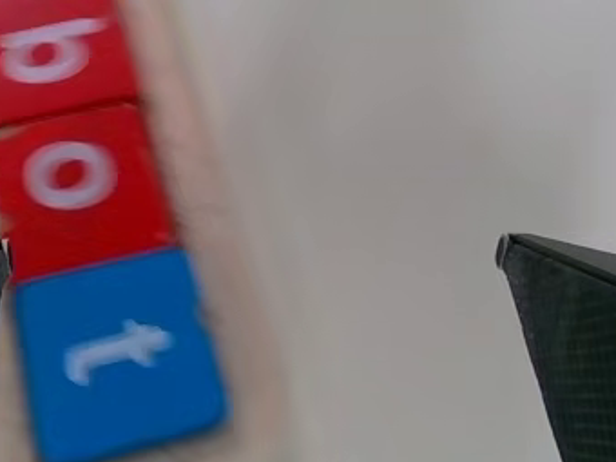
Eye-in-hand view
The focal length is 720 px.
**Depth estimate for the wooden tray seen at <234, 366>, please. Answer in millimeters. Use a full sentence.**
The depth of the wooden tray seen at <234, 366> is 125 millimeters.

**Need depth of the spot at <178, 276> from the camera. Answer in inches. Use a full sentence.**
From the lens, the spot at <178, 276> is about 5.1 inches away.

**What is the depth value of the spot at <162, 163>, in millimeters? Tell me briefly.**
The spot at <162, 163> sits 138 millimeters from the camera.

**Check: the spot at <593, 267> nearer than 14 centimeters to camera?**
yes

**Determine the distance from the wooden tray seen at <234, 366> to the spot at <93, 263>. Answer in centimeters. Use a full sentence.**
The straight-line distance between the wooden tray seen at <234, 366> and the spot at <93, 263> is 3.2 centimeters.

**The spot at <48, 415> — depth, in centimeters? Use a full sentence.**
From the lens, the spot at <48, 415> is about 11.7 centimeters away.

